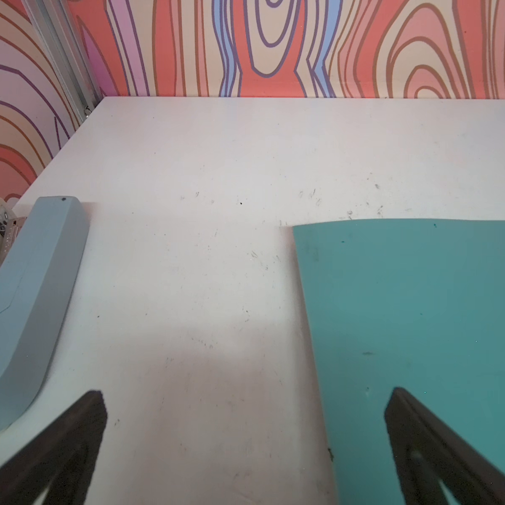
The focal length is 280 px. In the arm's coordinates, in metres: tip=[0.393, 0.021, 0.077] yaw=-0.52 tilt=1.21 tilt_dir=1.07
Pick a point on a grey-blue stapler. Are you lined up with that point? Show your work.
Grey-blue stapler: pixel (9, 315)
Spot straight below the gripper: (242, 449)
Error right in the picture ≈ -0.125 m
Error up in the picture ≈ 0.054 m
Picture right, in the arm's axes = (cos(yaw), sin(yaw)) = (cos(-0.52), sin(-0.52)) = (0.868, -0.497)
Picture up, in the arm's axes = (-sin(yaw), cos(yaw)) = (0.497, 0.868)
Move = error right × picture right + error up × picture up = -0.125 × (0.868, -0.497) + 0.054 × (0.497, 0.868) = (-0.082, 0.109) m
Goal = tip + move = (0.393, 0.021) + (-0.082, 0.109) = (0.311, 0.130) m
Length of the move = √((-0.082)² + 0.109²) = 0.136 m
Lined up (within 0.02 m)? 0.136 ≥ 0.02, so no
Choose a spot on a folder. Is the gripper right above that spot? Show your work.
Folder: pixel (469, 327)
Spot straight below the gripper: (242, 449)
Error right in the picture ≈ 0.139 m
Error up in the picture ≈ 0.057 m
Picture right, in the arm's axes = (cos(yaw), sin(yaw)) = (cos(-0.52), sin(-0.52)) = (0.868, -0.497)
Picture up, in the arm's axes = (-sin(yaw), cos(yaw)) = (0.497, 0.868)
Move = error right × picture right + error up × picture up = 0.139 × (0.868, -0.497) + 0.057 × (0.497, 0.868) = (0.149, -0.020) m
Goal = tip + move = (0.393, 0.021) + (0.149, -0.020) = (0.542, 0.001) m
Length of the move = √(0.149² + (-0.020)²) = 0.150 m
Lined up (within 0.02 m)? 0.150 ≥ 0.02, so no
